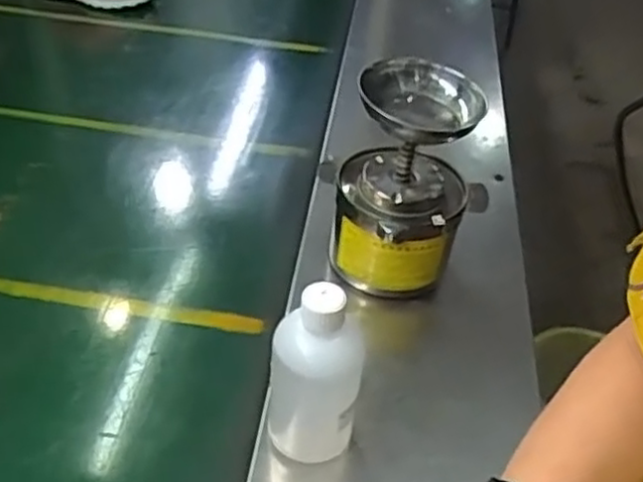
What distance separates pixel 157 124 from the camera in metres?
1.166

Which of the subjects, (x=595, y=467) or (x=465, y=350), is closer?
(x=595, y=467)

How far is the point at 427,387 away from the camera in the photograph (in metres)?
0.757

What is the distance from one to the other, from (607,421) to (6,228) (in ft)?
2.485

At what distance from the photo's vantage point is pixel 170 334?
2.596 ft

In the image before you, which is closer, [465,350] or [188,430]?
[188,430]

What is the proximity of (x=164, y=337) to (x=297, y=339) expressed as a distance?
0.798 ft

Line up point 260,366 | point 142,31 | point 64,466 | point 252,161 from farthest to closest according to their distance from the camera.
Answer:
1. point 142,31
2. point 252,161
3. point 260,366
4. point 64,466

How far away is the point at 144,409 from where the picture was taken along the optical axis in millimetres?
722

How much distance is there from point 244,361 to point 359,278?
166mm

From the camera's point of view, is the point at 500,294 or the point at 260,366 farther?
the point at 500,294

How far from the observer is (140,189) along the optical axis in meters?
1.019

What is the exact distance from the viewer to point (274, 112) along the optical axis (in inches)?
48.69

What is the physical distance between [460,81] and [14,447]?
1.858 ft

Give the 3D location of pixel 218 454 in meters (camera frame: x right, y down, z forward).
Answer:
(-0.100, 0.206, 0.696)

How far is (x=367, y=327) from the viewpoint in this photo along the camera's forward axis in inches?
31.72

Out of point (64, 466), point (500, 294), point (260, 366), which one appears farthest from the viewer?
point (500, 294)

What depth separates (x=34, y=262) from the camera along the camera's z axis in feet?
2.941

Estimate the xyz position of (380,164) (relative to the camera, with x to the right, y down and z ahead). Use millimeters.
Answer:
(66, -87, 830)

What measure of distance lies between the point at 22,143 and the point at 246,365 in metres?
0.681

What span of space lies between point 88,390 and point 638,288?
1.813 ft

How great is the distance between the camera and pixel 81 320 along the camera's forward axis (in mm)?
796

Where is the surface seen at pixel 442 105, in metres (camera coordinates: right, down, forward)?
(0.127, -0.143, 0.775)
